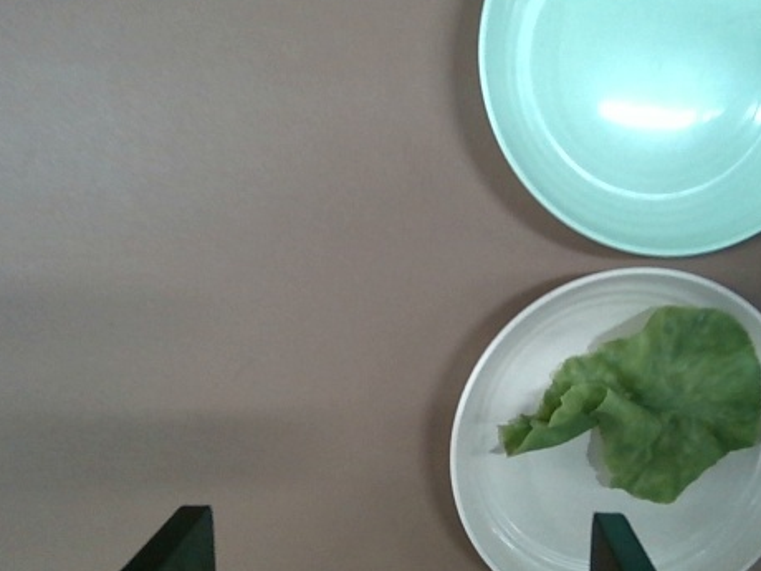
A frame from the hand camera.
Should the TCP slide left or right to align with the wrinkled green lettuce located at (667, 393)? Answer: Right
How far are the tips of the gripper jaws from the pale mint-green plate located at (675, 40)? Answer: 291 millimetres
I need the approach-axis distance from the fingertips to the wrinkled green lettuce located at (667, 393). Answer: 183 millimetres
